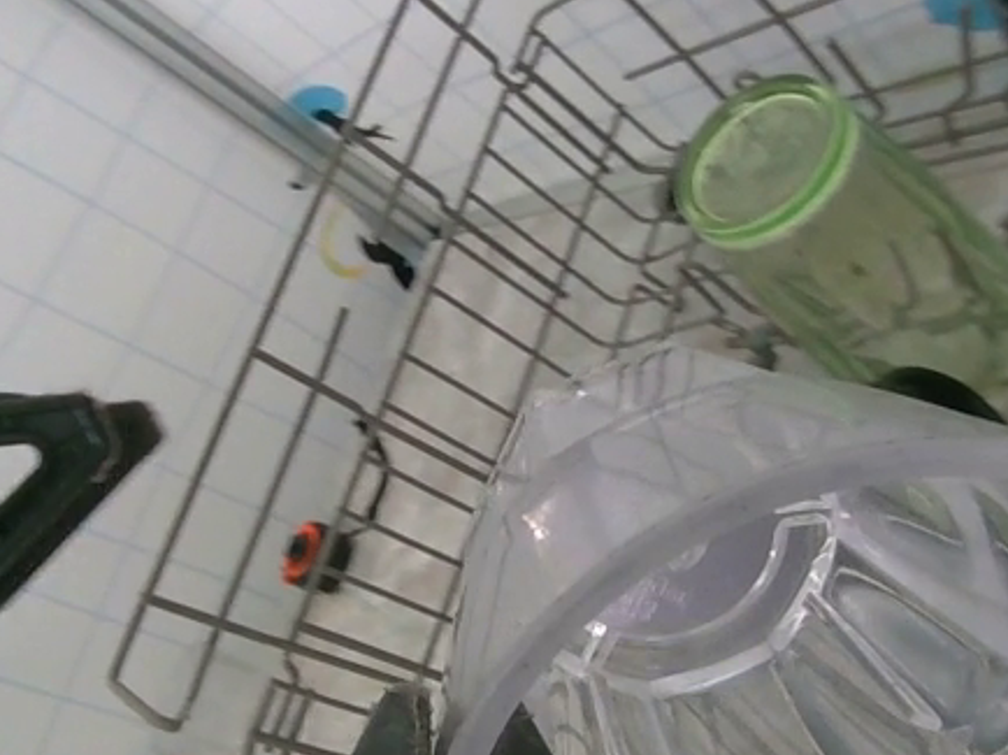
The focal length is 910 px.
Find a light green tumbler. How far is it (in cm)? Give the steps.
Location: (837, 231)
Edges: (780, 329), (933, 177)
Span in the image = √((933 − 780)² + (329 − 177)²) = 216 px
Physical span ≈ 7.1 cm
Distance from the camera = focal length × physical span / span in the image = 910 × 7.1 / 216 = 29.9 cm
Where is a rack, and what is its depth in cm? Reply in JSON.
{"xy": [605, 33], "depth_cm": 59.2}
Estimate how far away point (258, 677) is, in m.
0.77
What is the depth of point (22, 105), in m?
0.73
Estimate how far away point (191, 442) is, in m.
0.81
